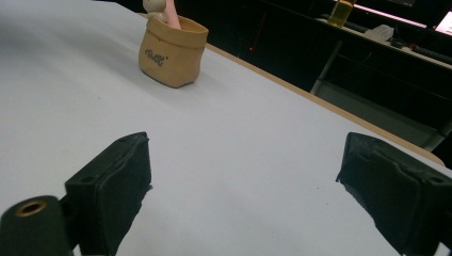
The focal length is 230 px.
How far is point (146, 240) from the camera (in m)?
0.142
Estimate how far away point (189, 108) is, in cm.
28.2
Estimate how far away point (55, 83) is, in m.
0.247
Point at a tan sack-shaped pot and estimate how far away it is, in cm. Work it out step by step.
Pixel: (172, 49)
Endpoints: (142, 43), (200, 57)
Size in the image = √((200 - 142)² + (57 - 43)²) = 60 px
Real size ≈ 7.7 cm
Depth = focal length × real size / size in the image = 230 × 7.7 / 60 = 29.5 cm
